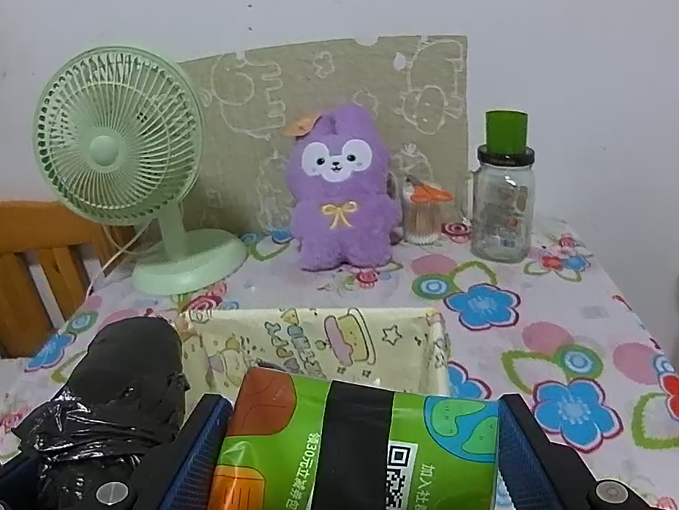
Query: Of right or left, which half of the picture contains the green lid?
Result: right
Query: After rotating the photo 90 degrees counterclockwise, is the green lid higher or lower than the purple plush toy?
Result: higher
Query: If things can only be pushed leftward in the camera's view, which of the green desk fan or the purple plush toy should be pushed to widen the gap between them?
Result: the green desk fan
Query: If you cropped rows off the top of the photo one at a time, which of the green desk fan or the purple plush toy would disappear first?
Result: the green desk fan
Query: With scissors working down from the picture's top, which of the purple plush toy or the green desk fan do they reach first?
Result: the green desk fan
